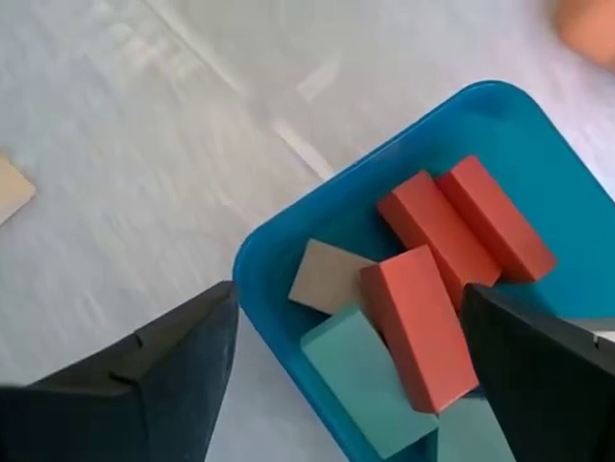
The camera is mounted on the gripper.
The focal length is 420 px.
Q1. What's the distance from my viewpoint to point (118, 123)?
A. 470 mm
B. 214 mm
A1. B.

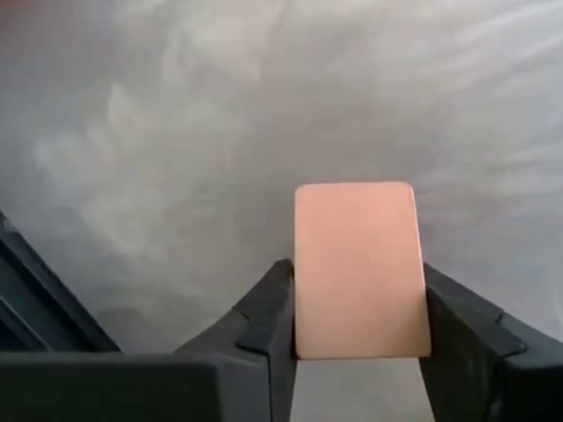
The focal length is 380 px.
Q2. What's the distance from my viewpoint to point (391, 199)?
A. 137 mm
B. 89 mm
A2. B.

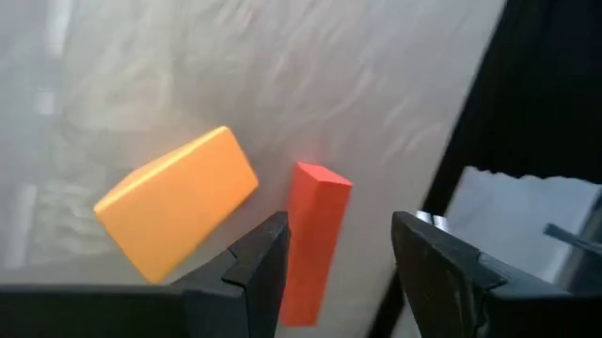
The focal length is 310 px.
Q3. What's the distance from my viewpoint to point (193, 155)?
A. 671 mm
B. 360 mm
C. 103 mm
D. 193 mm
A3. C.

